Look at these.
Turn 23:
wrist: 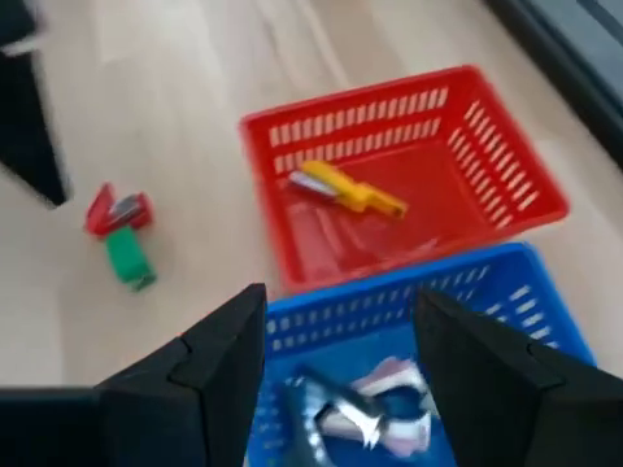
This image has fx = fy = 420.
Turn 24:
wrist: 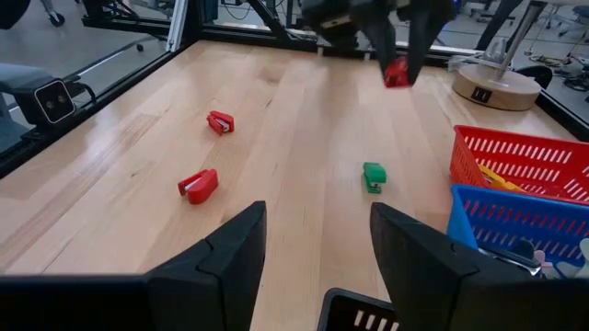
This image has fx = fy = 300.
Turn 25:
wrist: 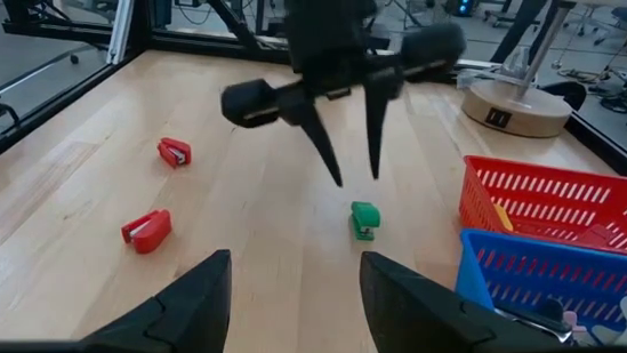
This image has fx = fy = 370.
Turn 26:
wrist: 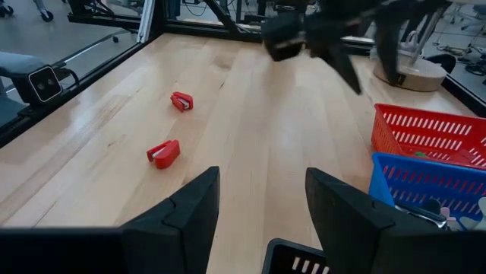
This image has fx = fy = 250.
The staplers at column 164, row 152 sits 8.1 in from the gripper's fingertips.
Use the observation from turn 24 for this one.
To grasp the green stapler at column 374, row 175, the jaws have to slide right.
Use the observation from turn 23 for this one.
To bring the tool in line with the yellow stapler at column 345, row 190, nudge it right.
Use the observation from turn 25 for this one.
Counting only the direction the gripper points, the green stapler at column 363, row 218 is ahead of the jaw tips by 8.0 in.
